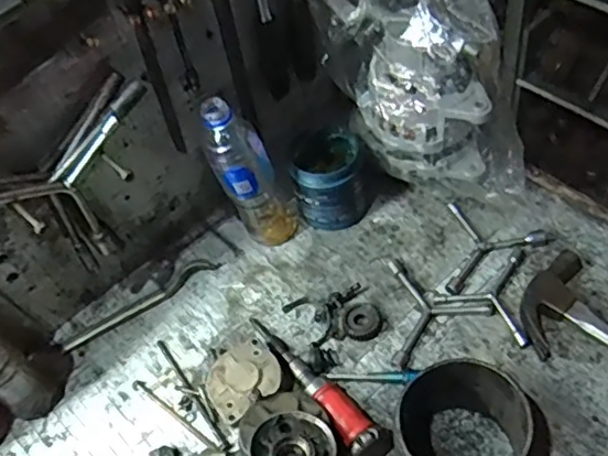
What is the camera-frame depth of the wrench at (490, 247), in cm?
77.0
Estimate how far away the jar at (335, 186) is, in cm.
80.7
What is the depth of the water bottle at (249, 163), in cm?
74.1
